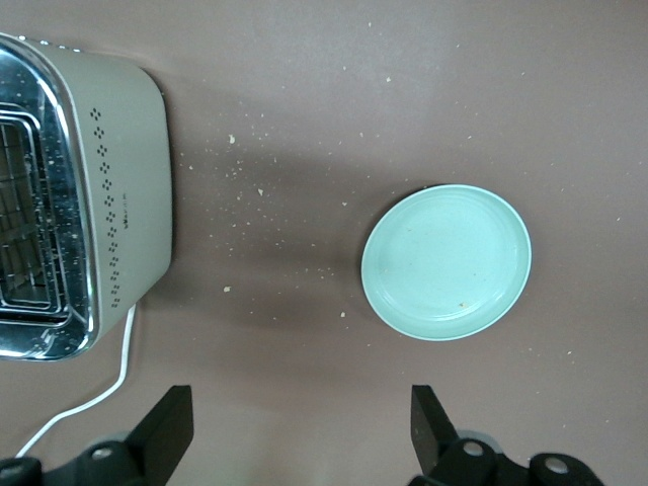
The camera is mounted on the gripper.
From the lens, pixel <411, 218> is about 46 cm away.
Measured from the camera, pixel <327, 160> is 44 cm away.
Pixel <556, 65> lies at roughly 41 cm from the camera.
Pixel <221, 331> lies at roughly 52 cm from the camera.
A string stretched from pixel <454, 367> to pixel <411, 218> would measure 23 cm.
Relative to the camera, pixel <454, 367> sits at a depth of 54 cm.
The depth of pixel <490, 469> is 10 cm.
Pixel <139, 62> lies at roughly 41 cm from the camera.
